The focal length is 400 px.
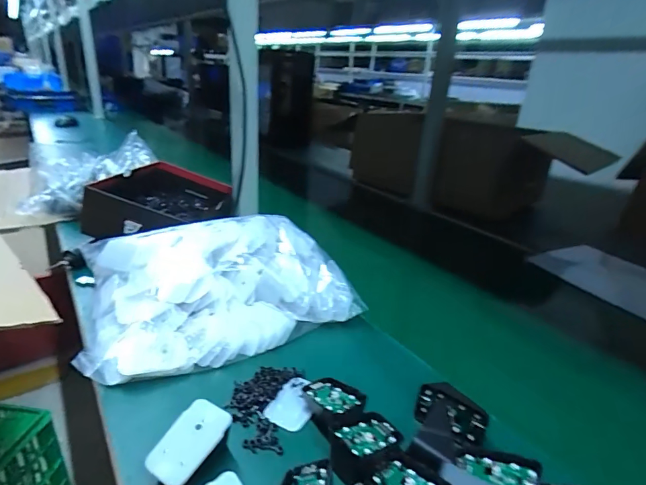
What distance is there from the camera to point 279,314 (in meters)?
0.532

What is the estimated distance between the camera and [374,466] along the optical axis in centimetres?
34.9

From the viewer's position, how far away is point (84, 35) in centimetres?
217.1

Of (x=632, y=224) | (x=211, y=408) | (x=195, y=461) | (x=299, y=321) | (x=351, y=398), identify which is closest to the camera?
(x=195, y=461)

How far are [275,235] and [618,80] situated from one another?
1.582 metres

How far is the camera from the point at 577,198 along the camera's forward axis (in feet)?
4.365

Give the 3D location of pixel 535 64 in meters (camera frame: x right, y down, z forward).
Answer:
(0.894, -0.750, 1.673)

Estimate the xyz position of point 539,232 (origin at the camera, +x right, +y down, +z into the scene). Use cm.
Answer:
(74.5, -3.4, 136.8)

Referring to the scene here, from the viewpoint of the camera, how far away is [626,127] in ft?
5.082

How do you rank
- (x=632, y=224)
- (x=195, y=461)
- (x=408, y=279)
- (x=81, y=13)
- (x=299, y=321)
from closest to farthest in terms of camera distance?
(x=195, y=461) → (x=299, y=321) → (x=408, y=279) → (x=632, y=224) → (x=81, y=13)

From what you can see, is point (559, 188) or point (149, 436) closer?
point (149, 436)

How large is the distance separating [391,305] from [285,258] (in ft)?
1.946

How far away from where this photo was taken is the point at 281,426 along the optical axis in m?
0.403

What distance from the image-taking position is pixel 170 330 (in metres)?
0.478

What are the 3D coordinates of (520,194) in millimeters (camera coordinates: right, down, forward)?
(549, -134, 1107)

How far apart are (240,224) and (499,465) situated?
0.450 m

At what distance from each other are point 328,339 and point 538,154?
31.72 inches

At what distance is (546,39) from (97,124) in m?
2.196

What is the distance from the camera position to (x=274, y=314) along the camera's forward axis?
20.91 inches

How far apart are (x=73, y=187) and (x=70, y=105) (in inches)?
73.96

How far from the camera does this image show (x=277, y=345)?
0.515m

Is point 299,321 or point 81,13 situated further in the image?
point 81,13

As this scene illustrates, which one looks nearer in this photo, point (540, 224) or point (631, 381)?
point (631, 381)
